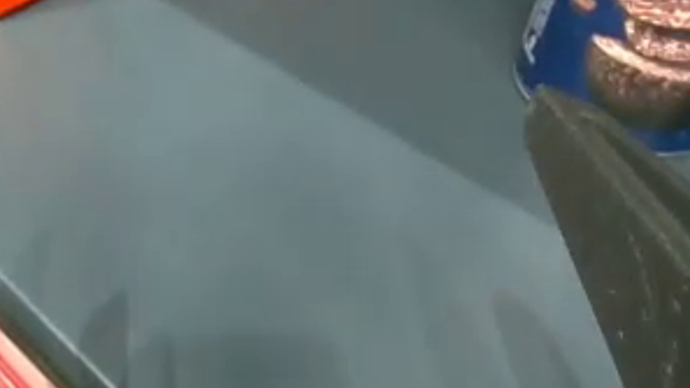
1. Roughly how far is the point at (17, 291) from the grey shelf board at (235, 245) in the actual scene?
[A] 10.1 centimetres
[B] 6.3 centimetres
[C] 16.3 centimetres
[B] 6.3 centimetres
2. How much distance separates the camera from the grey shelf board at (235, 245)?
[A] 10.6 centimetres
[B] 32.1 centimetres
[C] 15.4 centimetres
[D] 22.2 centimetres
[D] 22.2 centimetres
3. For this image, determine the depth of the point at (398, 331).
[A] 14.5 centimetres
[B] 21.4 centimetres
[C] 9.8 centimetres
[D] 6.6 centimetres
[B] 21.4 centimetres
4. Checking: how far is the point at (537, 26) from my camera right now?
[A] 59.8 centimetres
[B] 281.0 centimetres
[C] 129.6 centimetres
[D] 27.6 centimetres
[D] 27.6 centimetres
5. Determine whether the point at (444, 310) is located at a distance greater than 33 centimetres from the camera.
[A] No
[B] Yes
[A] No
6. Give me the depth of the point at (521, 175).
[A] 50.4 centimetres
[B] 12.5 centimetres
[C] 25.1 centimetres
[C] 25.1 centimetres
